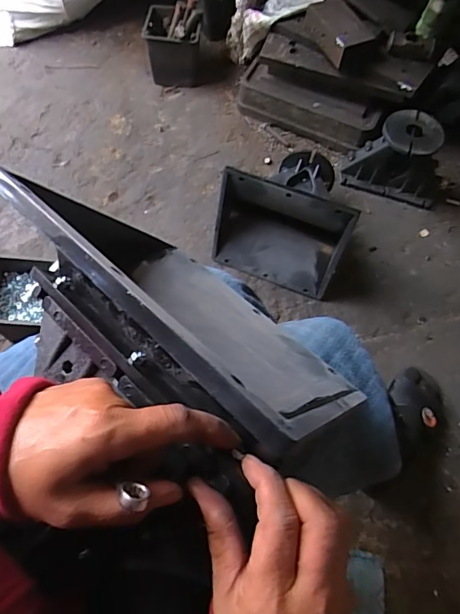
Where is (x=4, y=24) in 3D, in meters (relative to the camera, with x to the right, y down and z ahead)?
(-0.586, -0.734, 1.177)

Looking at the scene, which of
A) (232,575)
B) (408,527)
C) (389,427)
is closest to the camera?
(232,575)

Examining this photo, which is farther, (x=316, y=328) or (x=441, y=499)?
(x=441, y=499)

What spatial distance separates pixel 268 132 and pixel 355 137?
8.01 inches

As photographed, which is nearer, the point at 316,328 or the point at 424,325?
the point at 316,328

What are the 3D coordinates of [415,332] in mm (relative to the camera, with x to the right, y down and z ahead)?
(362, 50, 910)

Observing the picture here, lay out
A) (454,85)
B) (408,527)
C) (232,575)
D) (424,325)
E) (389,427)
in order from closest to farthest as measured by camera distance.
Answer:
(232,575) < (389,427) < (408,527) < (424,325) < (454,85)

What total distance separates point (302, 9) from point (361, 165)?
37.8cm

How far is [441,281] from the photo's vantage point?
37.92 inches

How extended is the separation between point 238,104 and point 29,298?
0.676m

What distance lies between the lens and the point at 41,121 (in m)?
1.117

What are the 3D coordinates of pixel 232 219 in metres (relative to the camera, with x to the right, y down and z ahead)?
(0.006, -0.177, 0.937)

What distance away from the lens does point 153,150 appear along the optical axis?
108.6 centimetres

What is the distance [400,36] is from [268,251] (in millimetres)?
568

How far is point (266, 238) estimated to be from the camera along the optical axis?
35.61 inches

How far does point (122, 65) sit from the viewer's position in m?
1.170

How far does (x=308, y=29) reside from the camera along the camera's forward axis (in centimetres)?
100.5

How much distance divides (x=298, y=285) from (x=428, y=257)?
299 mm

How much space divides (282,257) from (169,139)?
1.410ft

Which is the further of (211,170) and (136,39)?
(136,39)

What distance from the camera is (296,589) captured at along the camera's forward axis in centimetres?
22.9

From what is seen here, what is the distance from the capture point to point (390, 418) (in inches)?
16.70

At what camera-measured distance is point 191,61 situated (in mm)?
1046
